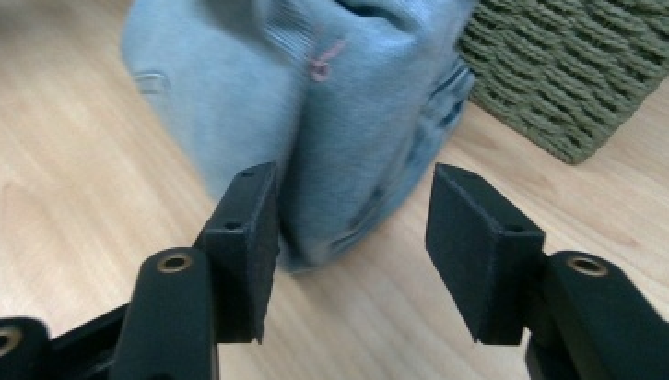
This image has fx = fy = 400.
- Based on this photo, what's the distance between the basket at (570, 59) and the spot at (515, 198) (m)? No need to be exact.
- 0.08 metres
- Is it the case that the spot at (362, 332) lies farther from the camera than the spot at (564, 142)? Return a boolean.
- false
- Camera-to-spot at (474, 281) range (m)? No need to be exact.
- 0.08 metres
